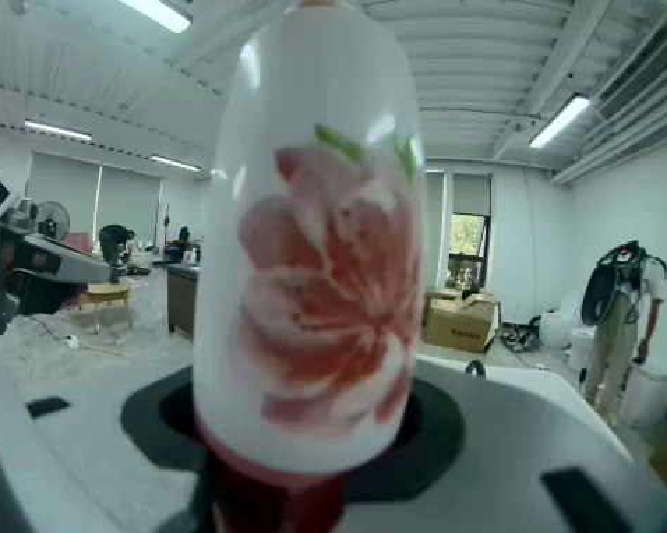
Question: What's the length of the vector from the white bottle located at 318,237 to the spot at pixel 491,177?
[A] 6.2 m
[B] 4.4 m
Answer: B

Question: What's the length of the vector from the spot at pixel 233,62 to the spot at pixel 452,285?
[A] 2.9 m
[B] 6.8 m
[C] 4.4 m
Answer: C

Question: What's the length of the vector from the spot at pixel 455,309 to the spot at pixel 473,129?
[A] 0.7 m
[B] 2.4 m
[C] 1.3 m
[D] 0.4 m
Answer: B

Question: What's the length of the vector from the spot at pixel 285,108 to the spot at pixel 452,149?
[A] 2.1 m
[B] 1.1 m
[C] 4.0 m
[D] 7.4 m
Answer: C

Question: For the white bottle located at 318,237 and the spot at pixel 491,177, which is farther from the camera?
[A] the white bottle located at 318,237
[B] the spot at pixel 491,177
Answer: B

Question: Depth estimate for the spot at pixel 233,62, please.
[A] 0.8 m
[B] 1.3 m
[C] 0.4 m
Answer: B

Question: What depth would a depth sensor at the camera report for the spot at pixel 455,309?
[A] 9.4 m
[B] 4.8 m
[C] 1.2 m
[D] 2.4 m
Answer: D

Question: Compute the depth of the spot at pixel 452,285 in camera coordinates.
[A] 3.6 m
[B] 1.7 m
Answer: A

